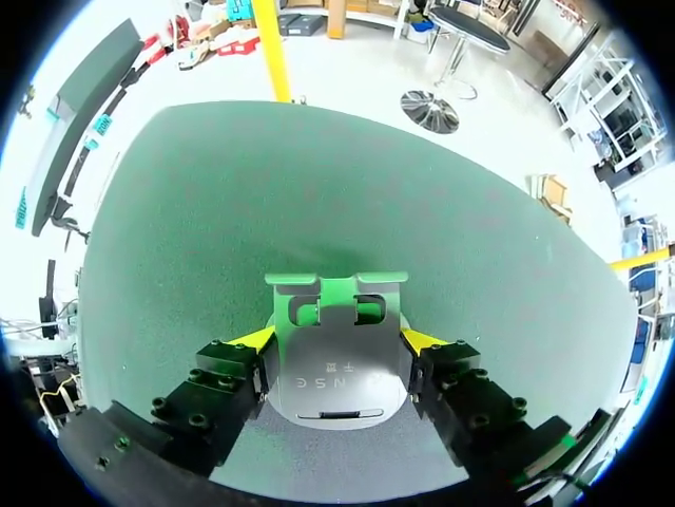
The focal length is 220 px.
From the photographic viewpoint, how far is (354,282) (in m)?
0.097

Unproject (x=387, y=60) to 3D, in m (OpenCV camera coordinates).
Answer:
(0.351, -1.361, 1.169)

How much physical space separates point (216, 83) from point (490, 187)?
1729 millimetres

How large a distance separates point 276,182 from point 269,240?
0.037 m

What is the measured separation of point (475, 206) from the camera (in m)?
0.133

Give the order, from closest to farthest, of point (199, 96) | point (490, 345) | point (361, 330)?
point (361, 330), point (490, 345), point (199, 96)

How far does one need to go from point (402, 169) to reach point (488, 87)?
84.43 inches

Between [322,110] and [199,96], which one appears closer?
[322,110]

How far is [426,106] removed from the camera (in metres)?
1.055

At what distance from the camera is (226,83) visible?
105.8cm

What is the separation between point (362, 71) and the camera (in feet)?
3.714

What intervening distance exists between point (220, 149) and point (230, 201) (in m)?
0.046

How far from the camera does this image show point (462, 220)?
13.0cm

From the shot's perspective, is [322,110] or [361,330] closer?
[361,330]

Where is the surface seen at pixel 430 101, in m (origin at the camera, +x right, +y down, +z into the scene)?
(0.541, -0.863, 1.032)

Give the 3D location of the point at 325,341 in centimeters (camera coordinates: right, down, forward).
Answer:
(-0.6, 4.2, 9.3)

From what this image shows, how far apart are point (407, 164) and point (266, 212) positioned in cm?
9.5

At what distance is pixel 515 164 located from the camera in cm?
106.1

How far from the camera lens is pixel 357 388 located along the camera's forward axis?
0.298 feet

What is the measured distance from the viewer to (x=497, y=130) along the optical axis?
1106mm

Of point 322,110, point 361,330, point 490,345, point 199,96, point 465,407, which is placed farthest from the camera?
point 199,96

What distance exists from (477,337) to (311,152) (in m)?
0.163
